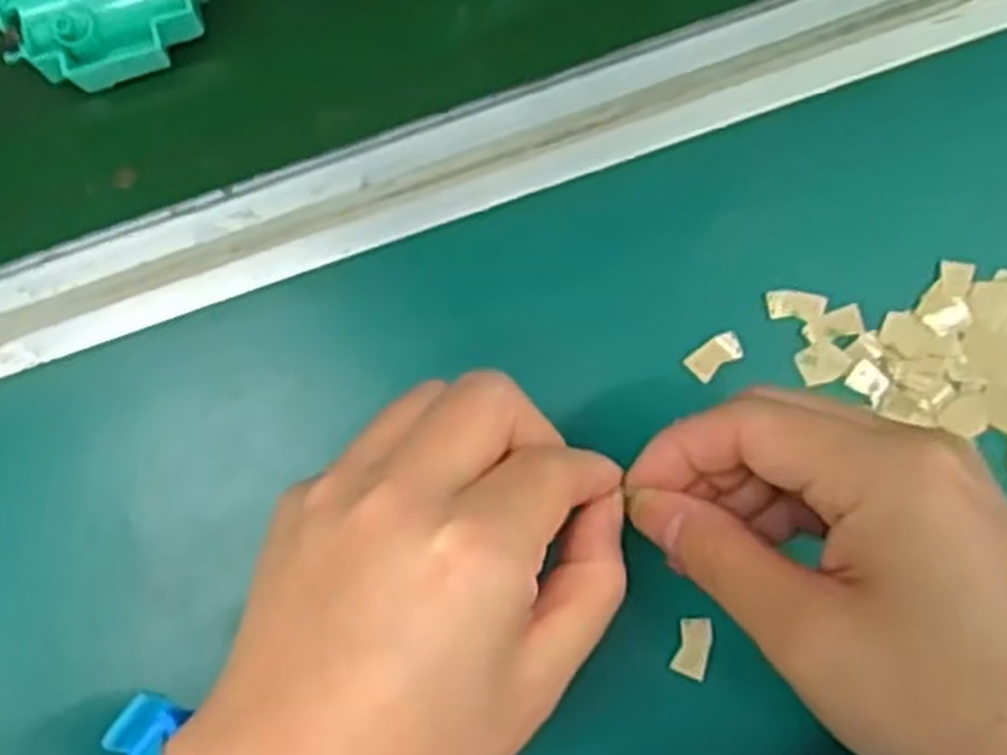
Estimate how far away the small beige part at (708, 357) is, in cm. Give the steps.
Endpoints: (690, 374), (738, 339)
Physical size ≈ 2.1 cm
Size in the image = √((738 - 690)² + (374 - 339)²) = 59 px
Focal length ≈ 1030 px
Depth = focal length × physical size / size in the image = 1030 × 2.1 / 59 = 36.7 cm
